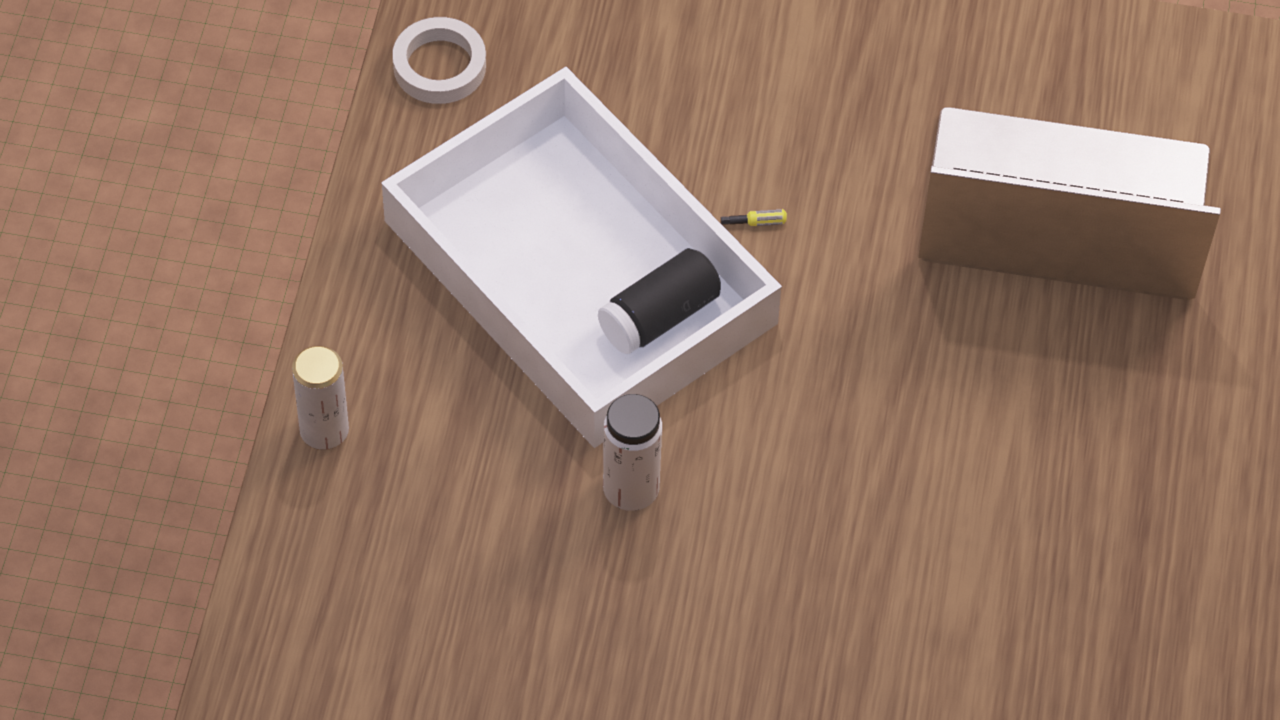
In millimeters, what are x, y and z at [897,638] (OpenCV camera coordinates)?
(270, 292, 3740)

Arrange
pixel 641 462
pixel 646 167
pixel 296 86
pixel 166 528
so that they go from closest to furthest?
pixel 641 462 < pixel 646 167 < pixel 166 528 < pixel 296 86

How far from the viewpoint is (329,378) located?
12.279ft

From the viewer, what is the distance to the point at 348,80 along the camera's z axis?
518.6 centimetres

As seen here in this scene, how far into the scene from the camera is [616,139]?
13.143 feet

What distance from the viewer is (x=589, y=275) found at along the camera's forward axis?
3975 millimetres

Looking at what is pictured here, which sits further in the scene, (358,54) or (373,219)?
(358,54)

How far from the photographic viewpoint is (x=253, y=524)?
12.470 ft

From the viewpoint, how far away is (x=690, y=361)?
3.87 m

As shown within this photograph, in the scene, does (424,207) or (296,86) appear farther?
(296,86)

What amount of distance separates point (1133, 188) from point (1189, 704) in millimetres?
647

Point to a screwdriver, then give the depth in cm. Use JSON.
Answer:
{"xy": [757, 218], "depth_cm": 400.5}

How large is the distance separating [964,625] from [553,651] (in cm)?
43.3

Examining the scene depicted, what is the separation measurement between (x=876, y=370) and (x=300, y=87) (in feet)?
5.00

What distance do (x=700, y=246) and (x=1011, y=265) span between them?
13.67 inches

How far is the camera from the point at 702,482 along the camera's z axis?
151.10 inches

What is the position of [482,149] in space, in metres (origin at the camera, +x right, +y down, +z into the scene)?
(-0.178, -0.238, 4.023)

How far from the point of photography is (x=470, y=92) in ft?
13.48
